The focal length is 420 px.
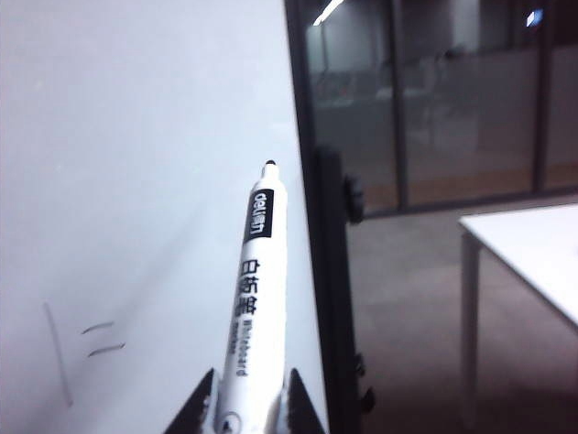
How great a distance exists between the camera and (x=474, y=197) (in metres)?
3.279

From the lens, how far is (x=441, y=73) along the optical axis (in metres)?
2.949

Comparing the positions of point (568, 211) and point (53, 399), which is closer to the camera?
point (53, 399)

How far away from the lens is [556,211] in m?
1.229

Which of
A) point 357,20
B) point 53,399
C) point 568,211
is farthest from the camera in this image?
point 357,20

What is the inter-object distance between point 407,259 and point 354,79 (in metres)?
1.336

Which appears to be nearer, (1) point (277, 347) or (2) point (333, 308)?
(1) point (277, 347)

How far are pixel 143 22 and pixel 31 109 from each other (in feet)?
0.398

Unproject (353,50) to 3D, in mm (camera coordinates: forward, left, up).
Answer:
(2926, -450, 1167)

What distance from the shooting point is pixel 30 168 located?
1.224ft

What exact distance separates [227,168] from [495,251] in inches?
34.41

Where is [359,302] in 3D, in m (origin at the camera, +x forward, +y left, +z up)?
(2.278, -0.386, -0.469)

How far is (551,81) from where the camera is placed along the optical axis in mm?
2937

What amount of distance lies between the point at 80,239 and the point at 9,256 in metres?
0.067

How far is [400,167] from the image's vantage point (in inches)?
126.24

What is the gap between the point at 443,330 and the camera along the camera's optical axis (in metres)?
1.961

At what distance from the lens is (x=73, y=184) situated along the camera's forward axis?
38.1cm

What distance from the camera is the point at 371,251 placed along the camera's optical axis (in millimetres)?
2866

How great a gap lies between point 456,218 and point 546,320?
142.0cm

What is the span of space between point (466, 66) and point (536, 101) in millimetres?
583

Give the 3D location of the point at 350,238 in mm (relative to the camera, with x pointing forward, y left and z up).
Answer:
(3100, -458, -161)

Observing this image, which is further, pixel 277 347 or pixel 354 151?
pixel 354 151

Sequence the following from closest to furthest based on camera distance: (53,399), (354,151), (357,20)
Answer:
(53,399) → (357,20) → (354,151)
